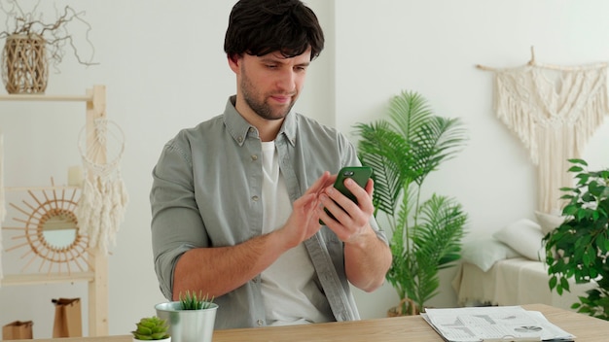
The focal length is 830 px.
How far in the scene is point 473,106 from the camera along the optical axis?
495 centimetres

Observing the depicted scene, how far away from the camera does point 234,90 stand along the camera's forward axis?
4566 mm

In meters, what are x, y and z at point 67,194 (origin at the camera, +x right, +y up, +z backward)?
(-1.21, -0.12, -4.21)

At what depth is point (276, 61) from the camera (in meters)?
1.95

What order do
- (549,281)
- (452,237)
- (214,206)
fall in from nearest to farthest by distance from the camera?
(214,206) < (549,281) < (452,237)

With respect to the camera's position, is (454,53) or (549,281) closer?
(549,281)

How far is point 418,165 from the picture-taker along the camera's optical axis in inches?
183

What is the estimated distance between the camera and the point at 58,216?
3867 millimetres

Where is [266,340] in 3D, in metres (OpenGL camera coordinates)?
(-0.07, -0.33, -1.59)

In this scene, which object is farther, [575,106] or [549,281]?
[575,106]

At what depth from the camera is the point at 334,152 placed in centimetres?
213

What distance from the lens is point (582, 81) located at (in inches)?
202

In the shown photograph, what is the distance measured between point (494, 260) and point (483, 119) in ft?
2.98

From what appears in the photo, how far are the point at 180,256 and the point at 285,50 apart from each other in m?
0.54

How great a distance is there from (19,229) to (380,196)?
189 cm

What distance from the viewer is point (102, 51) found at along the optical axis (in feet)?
14.2

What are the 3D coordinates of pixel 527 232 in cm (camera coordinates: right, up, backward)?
(126, -35, -465)

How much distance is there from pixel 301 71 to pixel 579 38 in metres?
3.71

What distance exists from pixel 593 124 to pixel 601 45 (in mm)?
526

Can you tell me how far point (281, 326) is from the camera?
171 centimetres

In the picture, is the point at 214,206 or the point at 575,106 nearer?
the point at 214,206

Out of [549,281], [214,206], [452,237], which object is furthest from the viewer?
[452,237]

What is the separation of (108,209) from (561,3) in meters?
3.13
